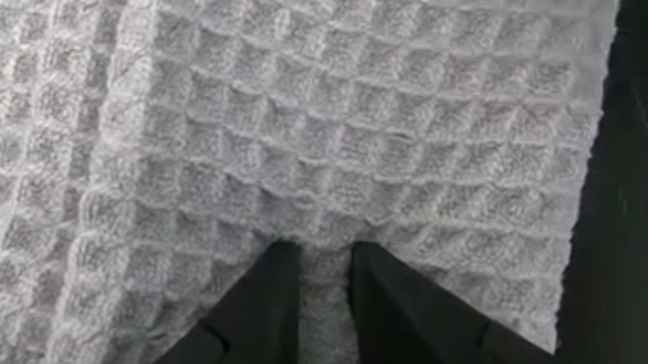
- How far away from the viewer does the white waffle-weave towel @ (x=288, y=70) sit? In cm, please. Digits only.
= 9.9
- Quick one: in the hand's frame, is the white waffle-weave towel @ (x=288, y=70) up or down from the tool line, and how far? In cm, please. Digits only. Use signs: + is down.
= -3.7
